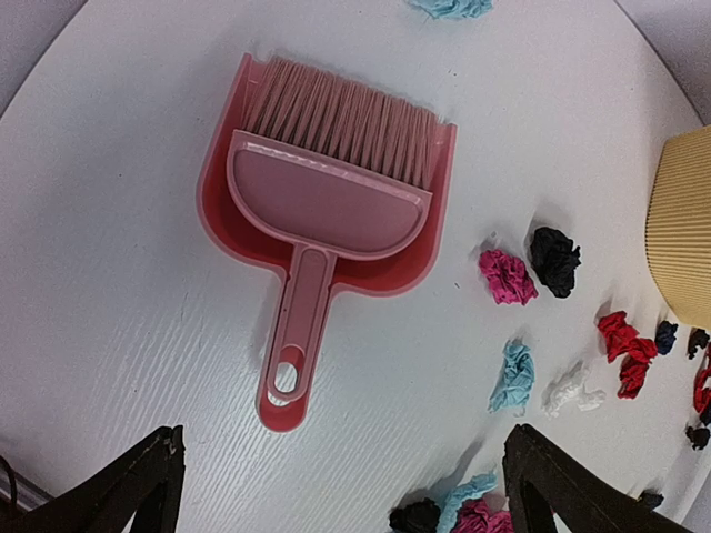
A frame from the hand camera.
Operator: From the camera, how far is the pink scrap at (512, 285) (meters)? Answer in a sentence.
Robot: From the viewpoint of this photo, the pink scrap at (512, 285) is 0.240 meters away.
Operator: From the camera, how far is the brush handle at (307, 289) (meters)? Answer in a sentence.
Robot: From the viewpoint of this photo, the brush handle at (307, 289) is 0.193 meters away.
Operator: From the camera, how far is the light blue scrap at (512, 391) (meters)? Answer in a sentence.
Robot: From the viewpoint of this photo, the light blue scrap at (512, 391) is 0.247 meters away.
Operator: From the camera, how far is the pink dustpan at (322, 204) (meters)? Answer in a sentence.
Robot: From the viewpoint of this photo, the pink dustpan at (322, 204) is 0.208 meters away.
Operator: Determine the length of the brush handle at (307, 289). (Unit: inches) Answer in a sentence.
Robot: In the real world, the longest dimension of the brush handle at (307, 289) is about 3.8 inches.
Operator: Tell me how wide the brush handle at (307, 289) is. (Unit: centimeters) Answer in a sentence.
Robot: The true width of the brush handle at (307, 289) is 2.3 centimeters.
